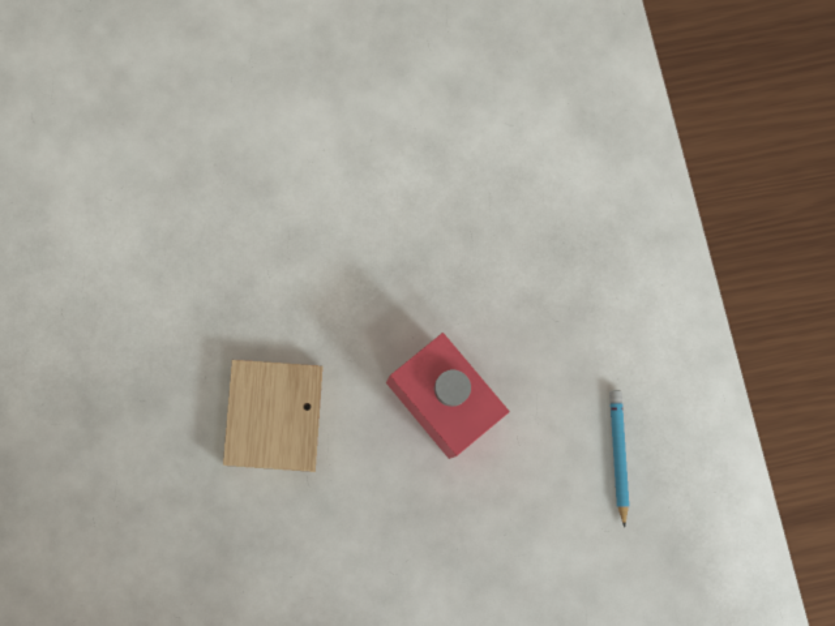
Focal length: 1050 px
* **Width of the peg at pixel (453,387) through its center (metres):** 0.027
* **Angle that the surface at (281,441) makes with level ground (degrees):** 0
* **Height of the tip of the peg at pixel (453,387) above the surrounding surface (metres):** 0.012
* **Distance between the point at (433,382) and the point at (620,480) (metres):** 0.176
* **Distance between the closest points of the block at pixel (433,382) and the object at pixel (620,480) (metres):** 0.091
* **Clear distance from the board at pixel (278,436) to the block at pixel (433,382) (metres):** 0.053
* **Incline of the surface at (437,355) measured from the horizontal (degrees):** 0
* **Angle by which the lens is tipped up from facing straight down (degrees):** 12
